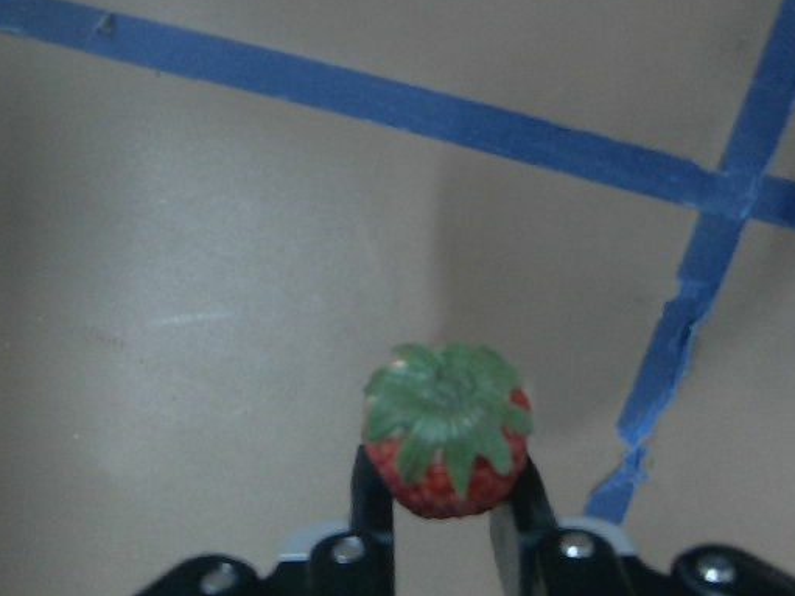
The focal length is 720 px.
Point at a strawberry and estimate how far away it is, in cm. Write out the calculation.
Location: (448, 422)
Edge pixels: (447, 346), (447, 517)
Size in the image = 517 - 346 = 171 px
True size: about 3.1 cm
Distance from the camera = focal length * true size / size in the image = 720 * 3.1 / 171 = 13.1 cm
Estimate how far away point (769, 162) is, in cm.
14.9
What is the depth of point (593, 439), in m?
0.169
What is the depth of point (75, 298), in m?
0.173
